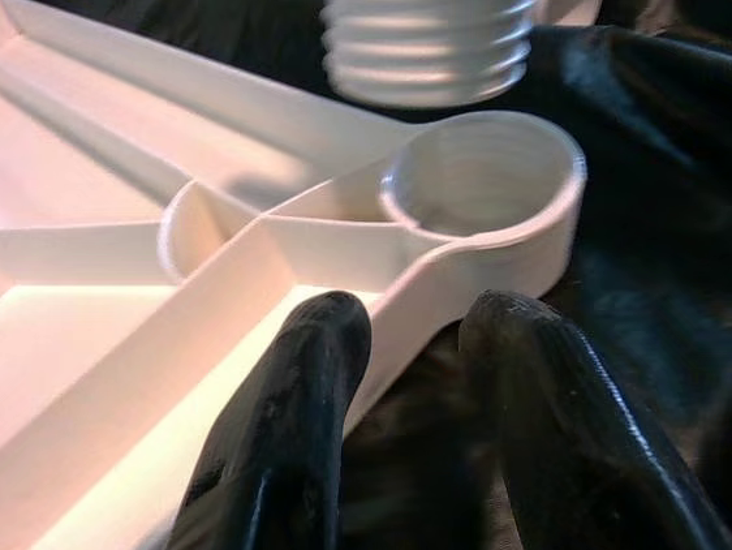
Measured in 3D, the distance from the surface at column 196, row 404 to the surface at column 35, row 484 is 3.6 centimeters.
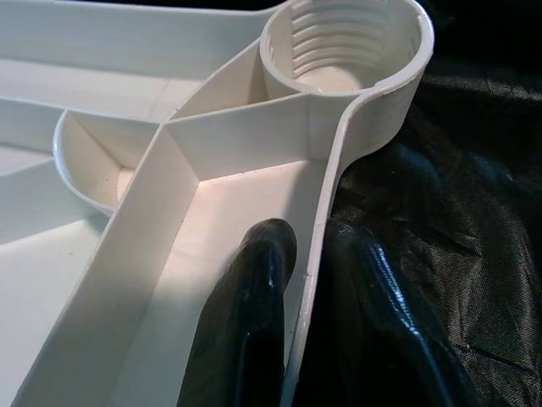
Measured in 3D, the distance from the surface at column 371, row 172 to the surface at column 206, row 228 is 6.7 centimeters.
